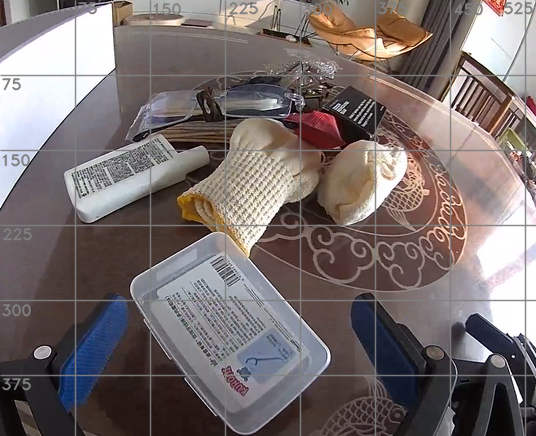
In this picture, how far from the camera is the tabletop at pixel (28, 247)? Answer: Around 124 mm
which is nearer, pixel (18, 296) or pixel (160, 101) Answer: Pixel (18, 296)
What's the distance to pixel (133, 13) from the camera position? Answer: Around 1910 mm
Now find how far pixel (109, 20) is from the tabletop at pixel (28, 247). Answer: Around 281 mm
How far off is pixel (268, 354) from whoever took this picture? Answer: Around 103 mm
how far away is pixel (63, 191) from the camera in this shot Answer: Around 157 mm
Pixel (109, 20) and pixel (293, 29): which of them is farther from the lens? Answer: Pixel (293, 29)
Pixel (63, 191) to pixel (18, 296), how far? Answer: Around 86 mm
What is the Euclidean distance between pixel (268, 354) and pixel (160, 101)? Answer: Around 205 mm
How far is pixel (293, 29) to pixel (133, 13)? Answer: Around 1681 mm
